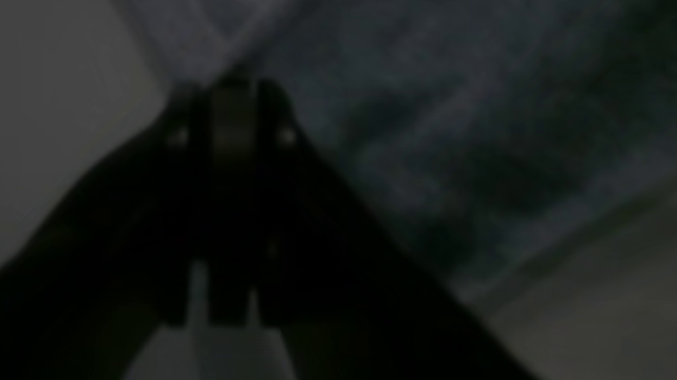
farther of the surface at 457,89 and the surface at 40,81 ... The surface at 40,81.
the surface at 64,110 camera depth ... 0.205 m.
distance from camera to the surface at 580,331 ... 0.154 m.
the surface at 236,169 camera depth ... 0.089 m.
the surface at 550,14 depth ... 0.147 m.
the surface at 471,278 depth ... 0.157 m.
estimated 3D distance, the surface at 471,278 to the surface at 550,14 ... 0.068 m.
